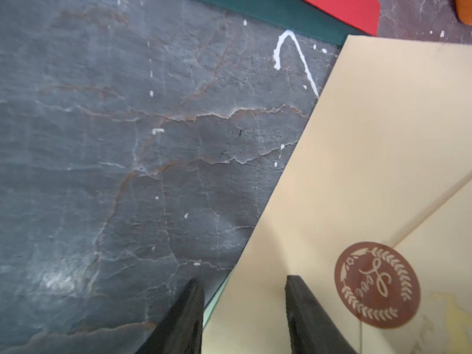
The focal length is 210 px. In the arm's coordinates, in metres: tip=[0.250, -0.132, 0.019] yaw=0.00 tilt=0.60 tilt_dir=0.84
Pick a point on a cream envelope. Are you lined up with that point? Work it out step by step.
Cream envelope: at (422, 110)
Where the gripper would land if lowered vertically: (235, 281)
Offset right in the picture ≈ 0.094 m
Offset up in the picture ≈ 0.083 m
Picture right, in the arm's axes = (cos(yaw), sin(yaw)) = (cos(0.00), sin(0.00)) = (1.000, 0.000)
Picture up, in the arm's axes = (-sin(yaw), cos(yaw)) = (0.000, 1.000)
Move = offset right × picture right + offset up × picture up = 0.094 × (1.000, 0.000) + 0.083 × (0.000, 1.000) = (0.094, 0.083) m
Target = tip + move = (0.250, -0.132) + (0.094, 0.083) = (0.344, -0.049) m
Distance to move = √(0.094² + 0.083²) = 0.125 m
Lined up (within 0.02 m)? 0.125 ≥ 0.02, so no
